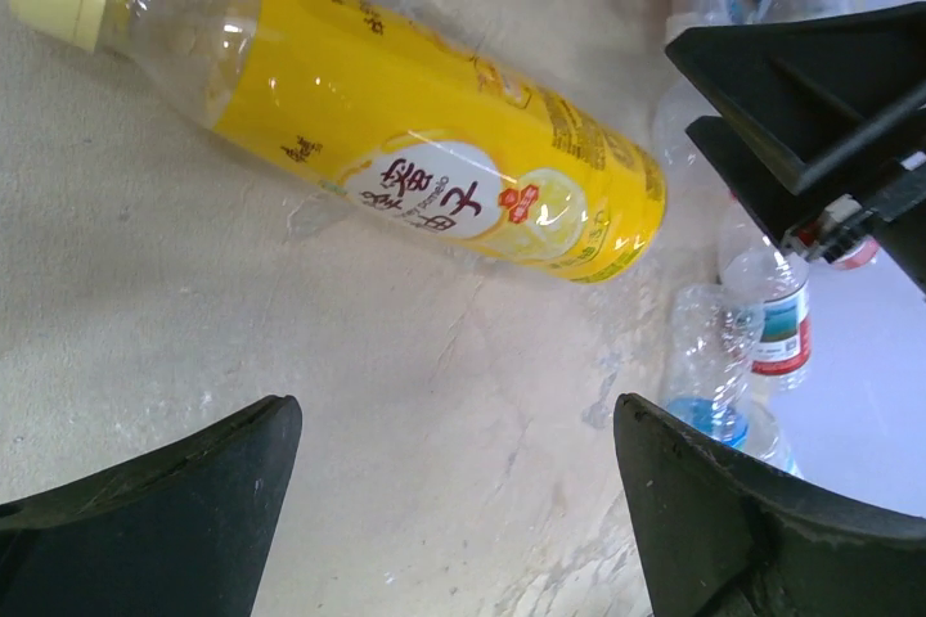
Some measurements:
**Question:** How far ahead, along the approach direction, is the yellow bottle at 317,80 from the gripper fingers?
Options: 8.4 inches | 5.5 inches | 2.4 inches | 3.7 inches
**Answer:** 2.4 inches

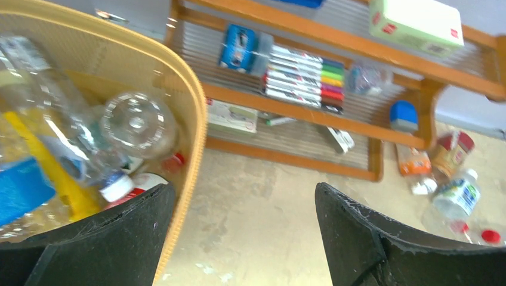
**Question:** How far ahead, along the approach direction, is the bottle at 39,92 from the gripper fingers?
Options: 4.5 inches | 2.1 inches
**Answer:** 4.5 inches

